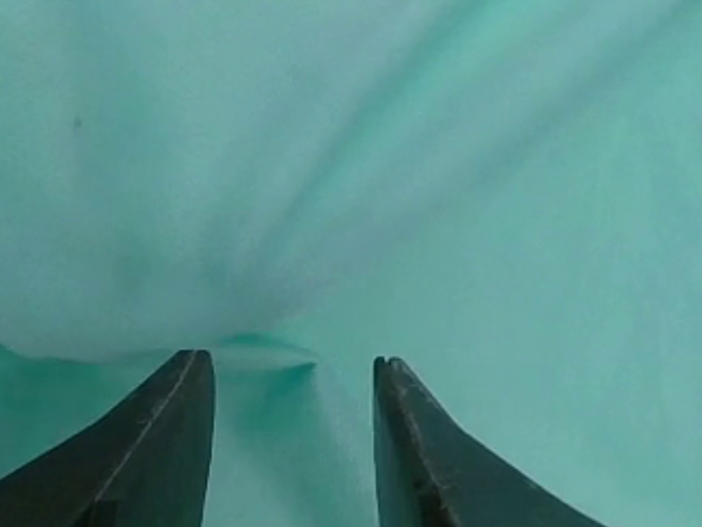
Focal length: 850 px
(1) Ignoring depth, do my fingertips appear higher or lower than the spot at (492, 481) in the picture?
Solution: higher
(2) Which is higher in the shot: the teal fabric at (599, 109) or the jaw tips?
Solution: the teal fabric at (599, 109)
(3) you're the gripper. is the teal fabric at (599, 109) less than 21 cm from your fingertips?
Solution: yes
